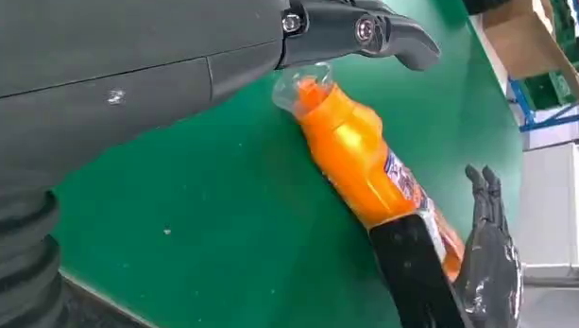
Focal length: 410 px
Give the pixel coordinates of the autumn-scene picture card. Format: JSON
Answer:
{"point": null}
How far is the surface at column 351, row 151 from me, looking through this camera? Give it in millimetres. Format: JSON
Answer:
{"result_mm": 354}
Compute the depth of the surface at column 127, row 324 in camera coordinates. Give it in millimetres. Format: JSON
Answer:
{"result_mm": 256}
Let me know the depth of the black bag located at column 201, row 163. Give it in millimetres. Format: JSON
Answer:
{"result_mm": null}
